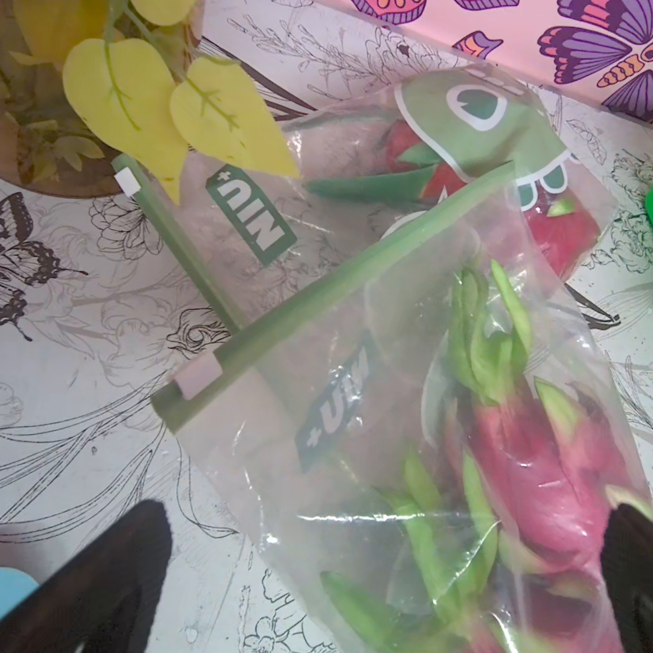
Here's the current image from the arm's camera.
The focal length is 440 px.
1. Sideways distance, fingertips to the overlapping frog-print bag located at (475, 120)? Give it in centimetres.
That's 6.0 centimetres to the right.
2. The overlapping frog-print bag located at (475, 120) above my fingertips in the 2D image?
Yes.
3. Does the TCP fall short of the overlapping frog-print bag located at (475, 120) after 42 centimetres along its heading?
no
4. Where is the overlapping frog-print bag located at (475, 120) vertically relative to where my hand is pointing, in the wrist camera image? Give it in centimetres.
Just 3.9 centimetres up.
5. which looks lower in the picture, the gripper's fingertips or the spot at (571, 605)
In the picture, the spot at (571, 605) appears lower than the gripper's fingertips.
